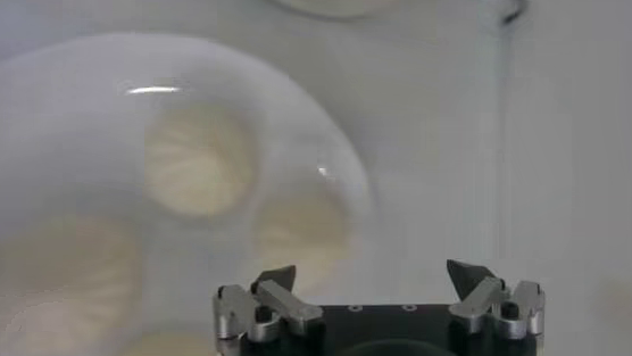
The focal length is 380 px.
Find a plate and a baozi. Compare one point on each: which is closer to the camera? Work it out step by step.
Plate: at (58, 83), depth: about 22.8 cm
Baozi: at (197, 164), depth: about 28.1 cm
Compare the depths: 22.8 < 28.1
Closer to the camera: plate
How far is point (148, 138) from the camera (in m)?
0.264
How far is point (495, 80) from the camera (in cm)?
48.3
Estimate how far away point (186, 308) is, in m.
0.271
